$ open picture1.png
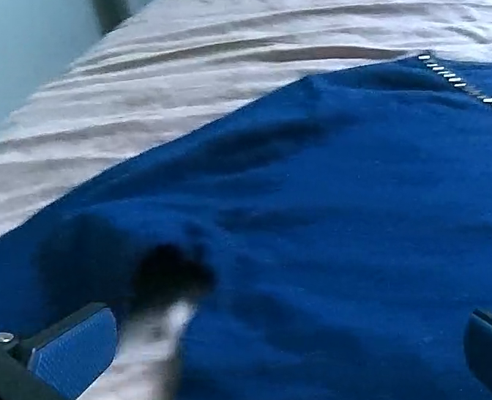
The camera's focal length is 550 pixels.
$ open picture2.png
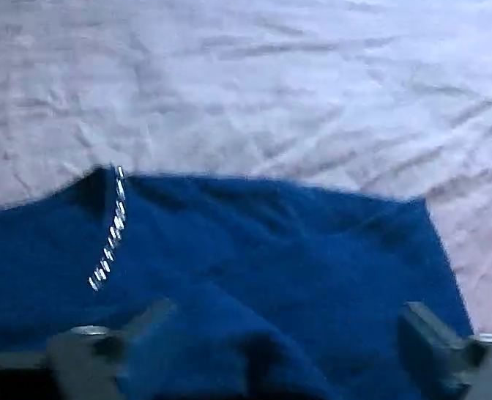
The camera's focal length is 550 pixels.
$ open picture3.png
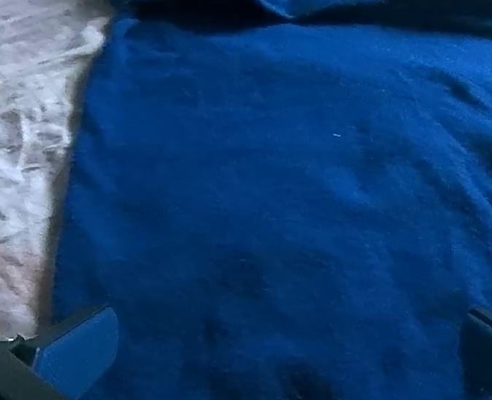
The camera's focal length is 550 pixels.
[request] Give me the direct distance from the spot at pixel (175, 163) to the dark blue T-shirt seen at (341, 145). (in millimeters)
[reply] approx. 76 mm
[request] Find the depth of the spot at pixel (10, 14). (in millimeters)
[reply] approx. 321 mm
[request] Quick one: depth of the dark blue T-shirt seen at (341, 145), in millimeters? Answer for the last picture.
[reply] approx. 249 mm
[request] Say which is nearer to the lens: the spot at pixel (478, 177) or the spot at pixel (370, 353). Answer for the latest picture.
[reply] the spot at pixel (370, 353)
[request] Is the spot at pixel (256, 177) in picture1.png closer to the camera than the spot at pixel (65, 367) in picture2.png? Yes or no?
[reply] no
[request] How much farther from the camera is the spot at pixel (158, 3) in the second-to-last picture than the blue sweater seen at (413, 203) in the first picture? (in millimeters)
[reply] 220 mm
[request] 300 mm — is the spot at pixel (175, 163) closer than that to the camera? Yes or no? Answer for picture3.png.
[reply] yes
